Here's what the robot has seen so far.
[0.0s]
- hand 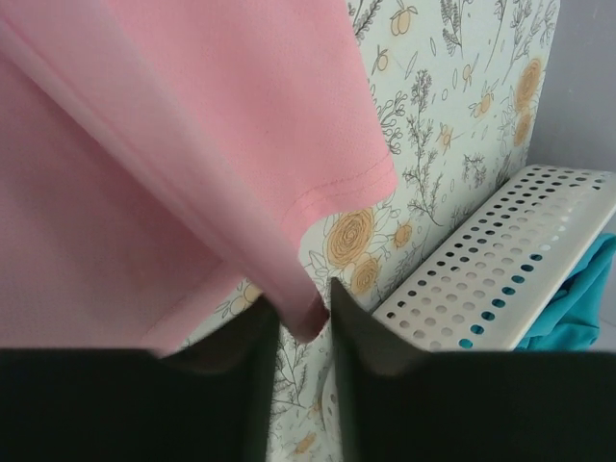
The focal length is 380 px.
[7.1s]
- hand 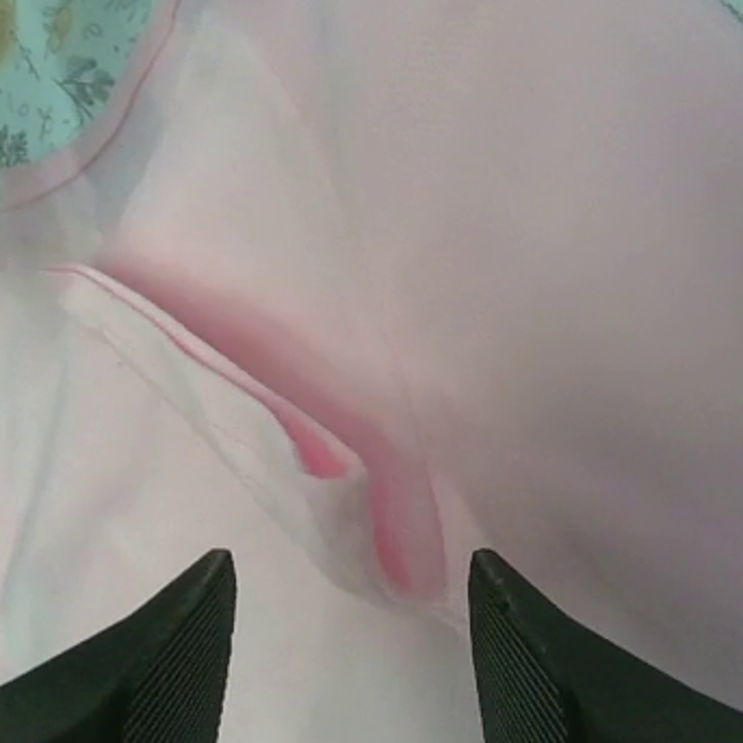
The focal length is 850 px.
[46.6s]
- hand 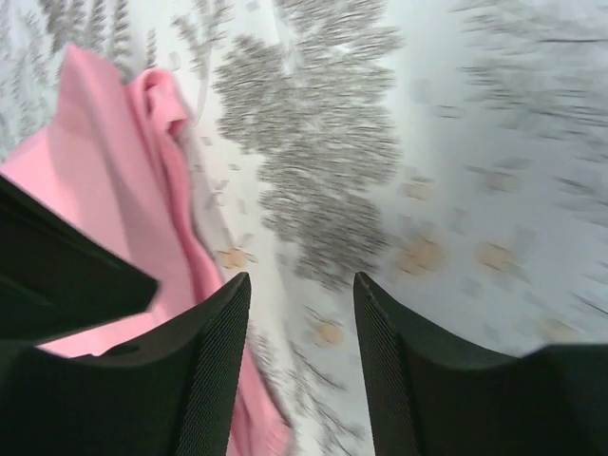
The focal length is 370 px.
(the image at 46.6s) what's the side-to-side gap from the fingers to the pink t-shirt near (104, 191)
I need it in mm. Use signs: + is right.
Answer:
-100
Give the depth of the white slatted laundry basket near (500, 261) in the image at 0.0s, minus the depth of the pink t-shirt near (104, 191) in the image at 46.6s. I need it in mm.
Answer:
59
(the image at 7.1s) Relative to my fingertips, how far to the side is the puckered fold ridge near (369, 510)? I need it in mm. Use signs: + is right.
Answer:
4
